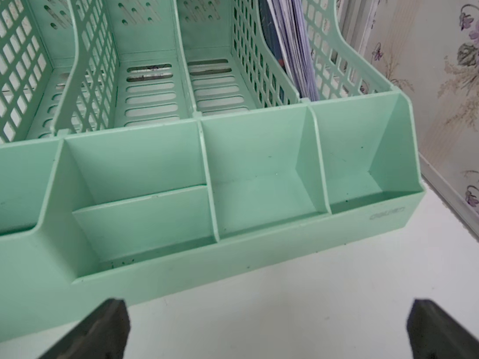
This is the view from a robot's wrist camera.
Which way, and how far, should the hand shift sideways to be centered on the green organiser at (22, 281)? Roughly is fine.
Left by 5 in.
